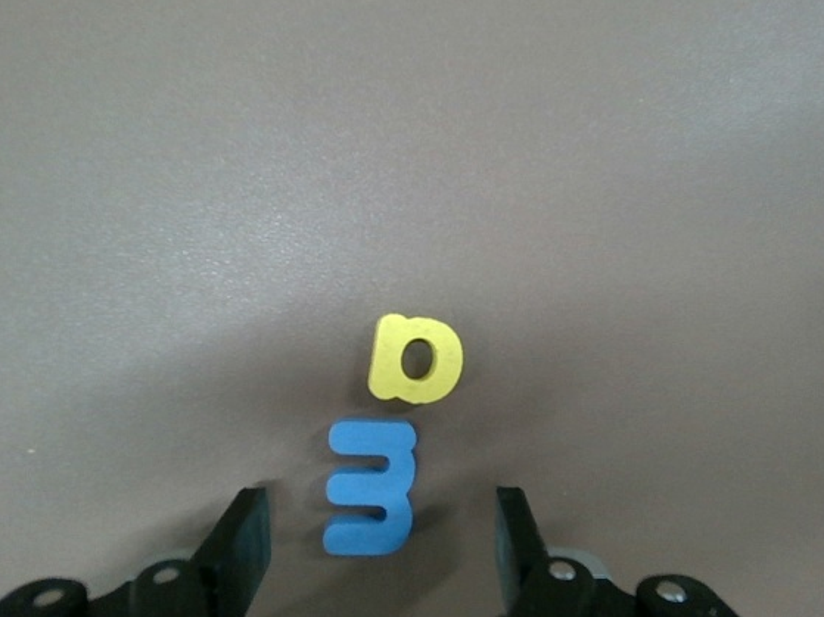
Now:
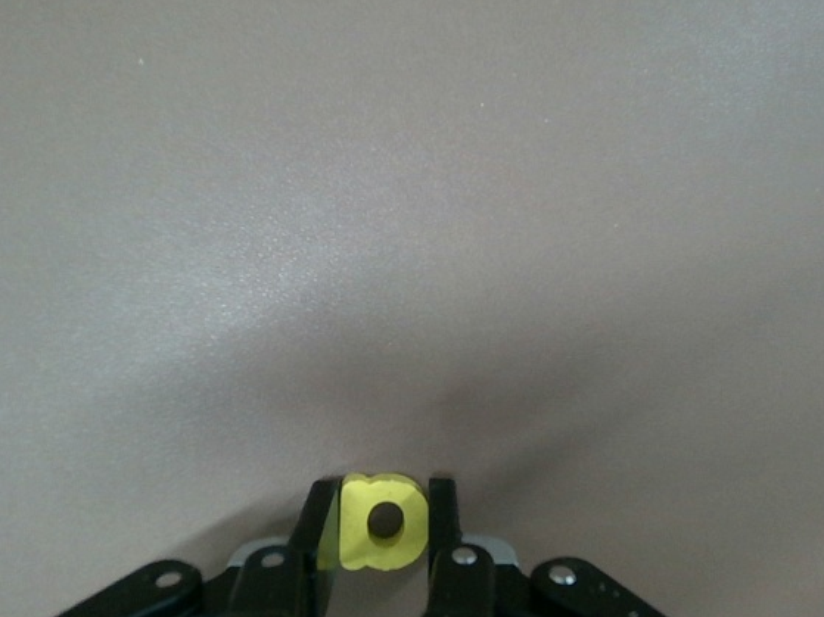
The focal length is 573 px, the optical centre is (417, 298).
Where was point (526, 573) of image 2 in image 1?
on the gripper
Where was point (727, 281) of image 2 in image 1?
[738, 170]
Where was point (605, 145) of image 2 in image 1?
[640, 24]
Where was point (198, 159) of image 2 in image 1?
out of view
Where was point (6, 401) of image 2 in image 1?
[39, 178]
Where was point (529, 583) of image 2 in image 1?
on the gripper
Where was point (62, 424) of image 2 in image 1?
[92, 209]
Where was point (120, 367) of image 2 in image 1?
[154, 162]
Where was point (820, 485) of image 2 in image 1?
[801, 371]
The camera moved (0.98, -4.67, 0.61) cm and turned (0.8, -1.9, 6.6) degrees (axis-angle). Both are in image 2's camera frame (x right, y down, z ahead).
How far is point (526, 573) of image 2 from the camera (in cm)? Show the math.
Match in image 1: it moves with the camera, so can't triangulate
Estimated depth ≈ 16.6 cm
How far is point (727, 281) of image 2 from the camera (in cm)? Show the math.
Match in image 1: (738, 170)
Lens distortion: small
Corrected for the turn = (738, 170) rotated by (-0.8, 1.9, -6.6) degrees = (745, 138)
Disparity in y = 138 − 281 = -143 px
Pixels from centre = 138 − 298 = -160 px
Depth = (focal length × move down − pixels from centre × move ahead) ÷ disparity = (573 × (-4.67) − (-160) × 0.61) ÷ (-143) = (-2675.91 − (-97.6)) ÷ (-143) = -2578.31 ÷ (-143) = 18.0 cm
